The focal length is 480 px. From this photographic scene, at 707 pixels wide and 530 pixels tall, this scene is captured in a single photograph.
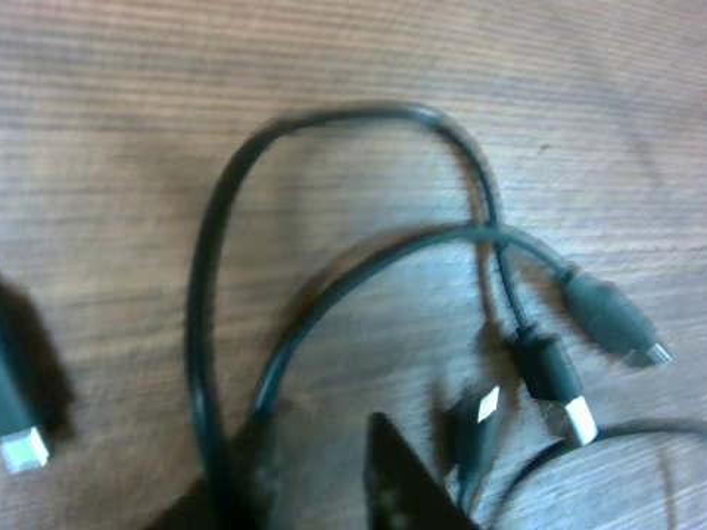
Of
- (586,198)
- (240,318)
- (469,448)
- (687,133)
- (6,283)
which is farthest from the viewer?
(687,133)

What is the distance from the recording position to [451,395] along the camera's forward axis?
0.13 m

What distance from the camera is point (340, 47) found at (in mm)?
112

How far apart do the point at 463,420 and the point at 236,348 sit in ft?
0.22

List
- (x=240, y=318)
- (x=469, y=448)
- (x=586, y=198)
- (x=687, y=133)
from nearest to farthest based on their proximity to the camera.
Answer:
1. (x=240, y=318)
2. (x=469, y=448)
3. (x=586, y=198)
4. (x=687, y=133)

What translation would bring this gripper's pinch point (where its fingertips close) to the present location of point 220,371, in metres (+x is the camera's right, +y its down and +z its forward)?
(-0.022, -0.011, 0.005)

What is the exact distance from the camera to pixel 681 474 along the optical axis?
18.8cm

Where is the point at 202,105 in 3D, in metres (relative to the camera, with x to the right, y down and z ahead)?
(-0.031, -0.033, 0.096)

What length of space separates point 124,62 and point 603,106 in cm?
14.3

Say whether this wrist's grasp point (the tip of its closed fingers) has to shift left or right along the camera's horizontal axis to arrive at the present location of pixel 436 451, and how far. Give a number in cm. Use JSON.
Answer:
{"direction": "right", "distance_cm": 2.9}

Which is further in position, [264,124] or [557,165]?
[557,165]

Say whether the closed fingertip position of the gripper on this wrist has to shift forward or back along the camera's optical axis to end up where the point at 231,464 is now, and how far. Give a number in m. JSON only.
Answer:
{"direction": "back", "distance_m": 0.027}

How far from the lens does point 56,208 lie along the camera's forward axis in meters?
0.08

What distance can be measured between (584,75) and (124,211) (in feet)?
0.47

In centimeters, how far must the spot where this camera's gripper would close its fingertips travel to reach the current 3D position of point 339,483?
2.8

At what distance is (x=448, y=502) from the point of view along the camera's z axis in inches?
2.42

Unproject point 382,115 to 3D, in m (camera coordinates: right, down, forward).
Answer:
(0.007, -0.037, 0.118)

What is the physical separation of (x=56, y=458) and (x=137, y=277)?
0.04 m

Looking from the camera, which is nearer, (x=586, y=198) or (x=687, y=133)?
(x=586, y=198)

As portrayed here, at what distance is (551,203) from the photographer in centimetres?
14.8

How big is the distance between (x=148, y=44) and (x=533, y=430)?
0.475ft

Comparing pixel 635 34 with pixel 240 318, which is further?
pixel 635 34

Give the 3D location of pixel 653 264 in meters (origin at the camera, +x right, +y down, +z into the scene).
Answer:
(0.106, 0.000, 0.175)

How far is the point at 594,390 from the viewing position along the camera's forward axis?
0.16 m

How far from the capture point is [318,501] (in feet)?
0.37

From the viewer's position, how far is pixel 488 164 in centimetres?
13.5

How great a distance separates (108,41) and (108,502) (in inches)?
3.50
